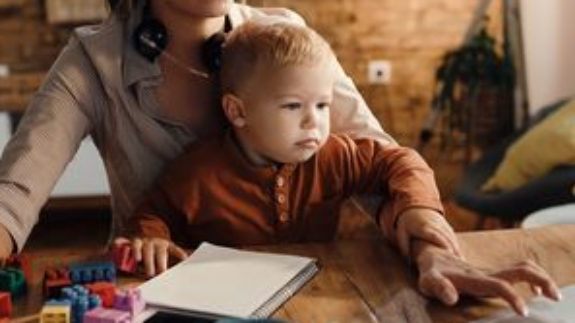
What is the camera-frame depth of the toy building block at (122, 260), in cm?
135.0
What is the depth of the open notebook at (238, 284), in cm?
127.1
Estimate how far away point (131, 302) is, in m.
1.158
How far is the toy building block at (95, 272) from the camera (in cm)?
127.1
